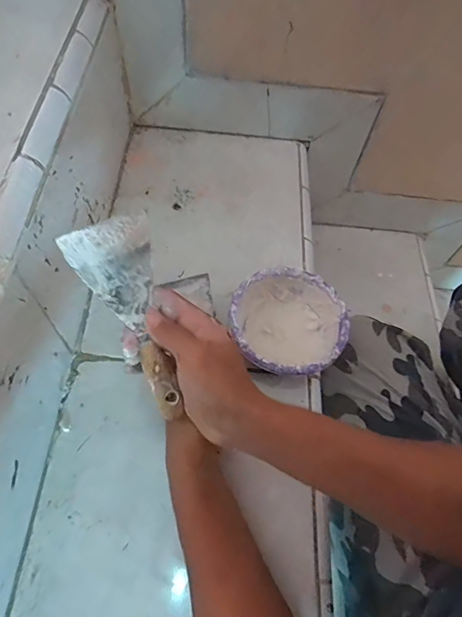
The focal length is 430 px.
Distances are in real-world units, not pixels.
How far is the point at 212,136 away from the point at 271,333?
0.358 metres

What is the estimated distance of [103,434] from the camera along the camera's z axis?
1.454 ft

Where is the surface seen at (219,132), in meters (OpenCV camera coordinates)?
(-0.019, -0.280, 0.684)

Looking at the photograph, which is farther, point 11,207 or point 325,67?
point 325,67

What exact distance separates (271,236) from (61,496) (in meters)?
0.398

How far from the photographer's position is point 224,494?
0.398 meters

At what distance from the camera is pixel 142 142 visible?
2.177 feet

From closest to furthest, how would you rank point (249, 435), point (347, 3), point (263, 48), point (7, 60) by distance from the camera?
point (249, 435) → point (7, 60) → point (347, 3) → point (263, 48)

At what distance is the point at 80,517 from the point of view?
1.320 ft

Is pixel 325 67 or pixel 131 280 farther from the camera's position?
pixel 325 67

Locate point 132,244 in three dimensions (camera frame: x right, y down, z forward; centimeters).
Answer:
(-7.9, -5.1, 34.6)

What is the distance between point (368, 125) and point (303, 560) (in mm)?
610

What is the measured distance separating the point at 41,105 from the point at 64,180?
7.0 cm

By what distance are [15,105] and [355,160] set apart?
53.7 centimetres

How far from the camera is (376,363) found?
1.738 feet

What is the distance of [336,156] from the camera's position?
2.385ft

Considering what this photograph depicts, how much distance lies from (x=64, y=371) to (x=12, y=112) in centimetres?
25.8

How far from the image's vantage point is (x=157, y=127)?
0.676m

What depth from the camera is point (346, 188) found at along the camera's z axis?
79.3cm

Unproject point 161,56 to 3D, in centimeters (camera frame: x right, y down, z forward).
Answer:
(-9.6, -34.6, 59.0)

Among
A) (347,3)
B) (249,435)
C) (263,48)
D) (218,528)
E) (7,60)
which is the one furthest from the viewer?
(263,48)

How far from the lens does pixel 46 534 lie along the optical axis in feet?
1.286

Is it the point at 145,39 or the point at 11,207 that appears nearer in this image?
the point at 11,207
